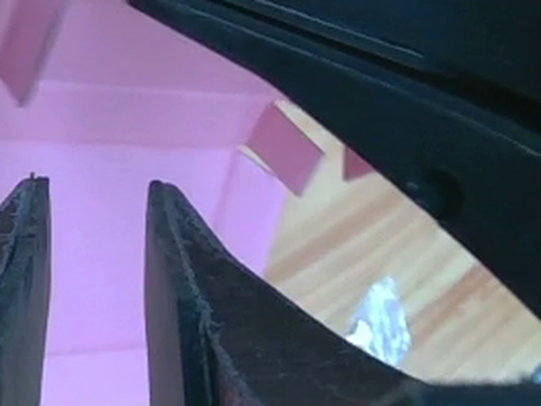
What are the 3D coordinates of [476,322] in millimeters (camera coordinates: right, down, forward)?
(96, 56, 462)

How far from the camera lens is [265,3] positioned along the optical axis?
0.157 m

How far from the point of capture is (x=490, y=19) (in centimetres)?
13.4

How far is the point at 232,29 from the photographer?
0.162 meters

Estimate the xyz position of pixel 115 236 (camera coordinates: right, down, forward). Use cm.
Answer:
(-5.5, 1.2, 31.4)

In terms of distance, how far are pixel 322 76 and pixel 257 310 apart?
6.7 cm

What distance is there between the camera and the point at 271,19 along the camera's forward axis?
6.22 inches

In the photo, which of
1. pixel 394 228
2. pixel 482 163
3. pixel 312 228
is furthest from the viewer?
pixel 394 228

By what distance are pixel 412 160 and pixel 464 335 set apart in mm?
325

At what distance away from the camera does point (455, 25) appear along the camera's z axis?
0.138 metres

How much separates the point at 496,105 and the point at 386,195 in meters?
0.282

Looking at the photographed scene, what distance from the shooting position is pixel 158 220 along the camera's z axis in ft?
0.419

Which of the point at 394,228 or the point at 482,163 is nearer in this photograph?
the point at 482,163

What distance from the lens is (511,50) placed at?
132mm

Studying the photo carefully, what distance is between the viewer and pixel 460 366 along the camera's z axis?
0.454 meters

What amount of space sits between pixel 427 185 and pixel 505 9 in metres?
0.030

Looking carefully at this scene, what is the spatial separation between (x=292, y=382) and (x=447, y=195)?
0.074m

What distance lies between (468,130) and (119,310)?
0.681 ft

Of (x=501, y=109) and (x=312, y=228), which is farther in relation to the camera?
(x=312, y=228)

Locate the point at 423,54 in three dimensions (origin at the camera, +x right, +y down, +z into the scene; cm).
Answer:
(2.3, -2.3, 14.2)

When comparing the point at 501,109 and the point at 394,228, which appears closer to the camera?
the point at 501,109

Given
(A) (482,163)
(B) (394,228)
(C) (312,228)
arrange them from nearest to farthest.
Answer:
(A) (482,163) → (C) (312,228) → (B) (394,228)

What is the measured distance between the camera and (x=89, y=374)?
0.315m
